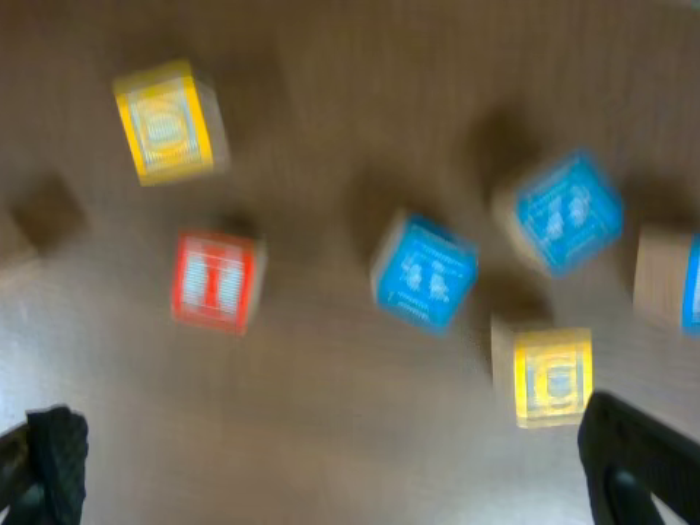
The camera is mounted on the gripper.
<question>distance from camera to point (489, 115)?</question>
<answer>About 7.9 in</answer>
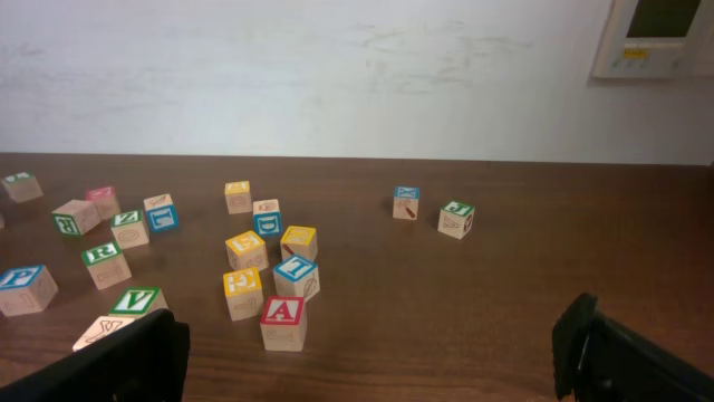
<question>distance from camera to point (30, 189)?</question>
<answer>About 19.8 in</answer>
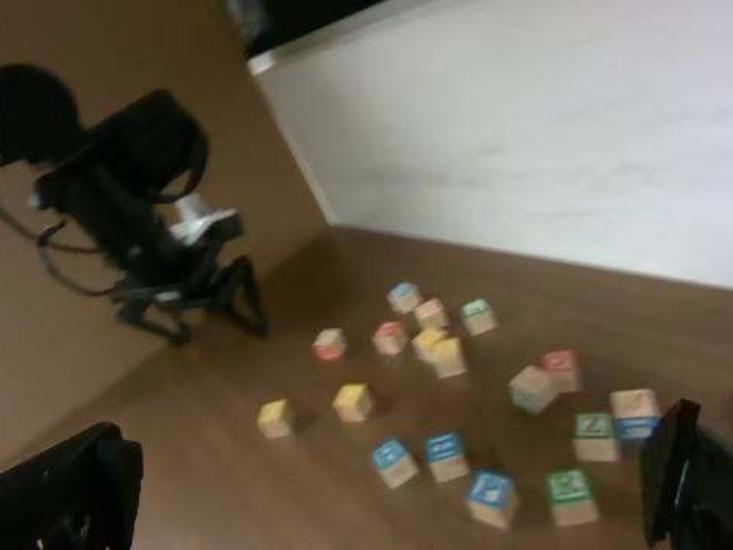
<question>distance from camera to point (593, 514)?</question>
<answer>About 15.4 in</answer>
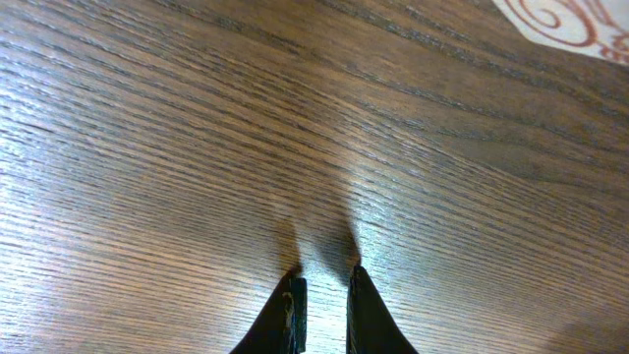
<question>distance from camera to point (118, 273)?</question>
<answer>About 3.5 in</answer>
